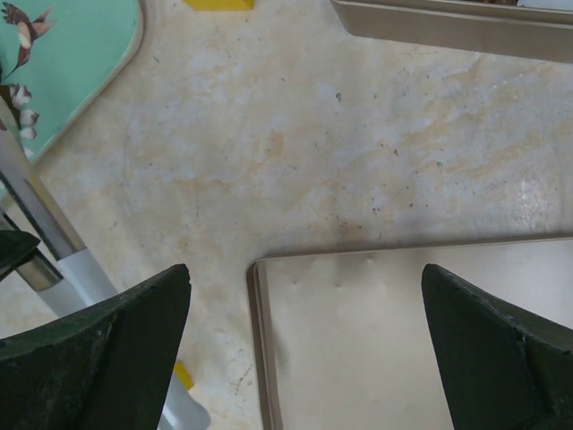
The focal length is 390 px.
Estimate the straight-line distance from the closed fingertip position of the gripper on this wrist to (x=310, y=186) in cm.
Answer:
14.0

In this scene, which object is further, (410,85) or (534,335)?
(410,85)

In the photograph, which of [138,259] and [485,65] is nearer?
[485,65]

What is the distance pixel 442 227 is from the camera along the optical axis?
24.9 cm

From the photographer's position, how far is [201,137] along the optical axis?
31.2 centimetres

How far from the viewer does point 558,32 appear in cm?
18.6

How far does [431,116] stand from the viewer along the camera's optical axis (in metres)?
0.25

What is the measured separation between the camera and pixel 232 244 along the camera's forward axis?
1.010ft

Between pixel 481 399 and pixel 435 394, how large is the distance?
189mm

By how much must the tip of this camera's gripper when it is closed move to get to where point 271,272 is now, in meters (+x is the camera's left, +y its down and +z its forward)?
(0.018, 0.022, 0.147)

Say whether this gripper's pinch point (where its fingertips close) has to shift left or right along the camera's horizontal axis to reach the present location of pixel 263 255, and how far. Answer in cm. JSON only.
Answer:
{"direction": "left", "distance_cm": 2.5}

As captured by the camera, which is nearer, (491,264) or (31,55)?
(491,264)

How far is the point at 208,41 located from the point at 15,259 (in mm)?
203

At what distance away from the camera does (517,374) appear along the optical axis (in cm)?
7.7

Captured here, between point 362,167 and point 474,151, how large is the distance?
74 millimetres

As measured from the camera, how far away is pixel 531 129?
227 millimetres

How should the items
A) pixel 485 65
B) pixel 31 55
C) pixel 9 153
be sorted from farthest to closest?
pixel 31 55
pixel 9 153
pixel 485 65

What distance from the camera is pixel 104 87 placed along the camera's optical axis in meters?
0.34

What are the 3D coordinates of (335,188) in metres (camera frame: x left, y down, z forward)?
(-0.035, -0.019, 0.275)

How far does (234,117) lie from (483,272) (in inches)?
8.25

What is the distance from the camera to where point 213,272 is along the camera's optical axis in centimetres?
31.6

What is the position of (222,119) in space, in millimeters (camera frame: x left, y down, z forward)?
(49, -74, 304)

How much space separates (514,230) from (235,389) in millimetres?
240

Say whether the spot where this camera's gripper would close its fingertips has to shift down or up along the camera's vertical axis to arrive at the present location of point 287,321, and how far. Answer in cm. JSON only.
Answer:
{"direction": "down", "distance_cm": 5.9}

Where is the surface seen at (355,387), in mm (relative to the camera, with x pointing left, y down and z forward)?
(-51, 126, 277)

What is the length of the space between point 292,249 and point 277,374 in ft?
0.33

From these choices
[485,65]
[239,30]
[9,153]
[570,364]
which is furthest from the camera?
[239,30]
